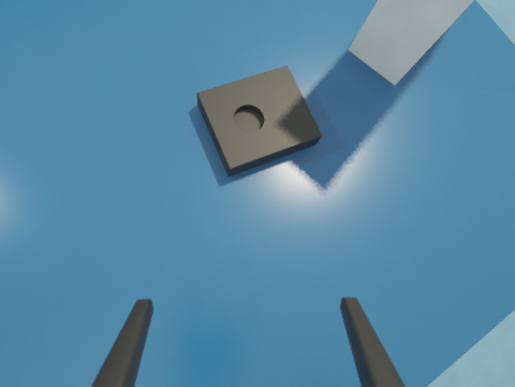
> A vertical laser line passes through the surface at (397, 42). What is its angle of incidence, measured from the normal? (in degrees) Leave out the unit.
90
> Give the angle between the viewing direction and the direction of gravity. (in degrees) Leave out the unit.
18
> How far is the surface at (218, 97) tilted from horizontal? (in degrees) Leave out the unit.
0
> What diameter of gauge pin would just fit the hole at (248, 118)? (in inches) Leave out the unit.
1
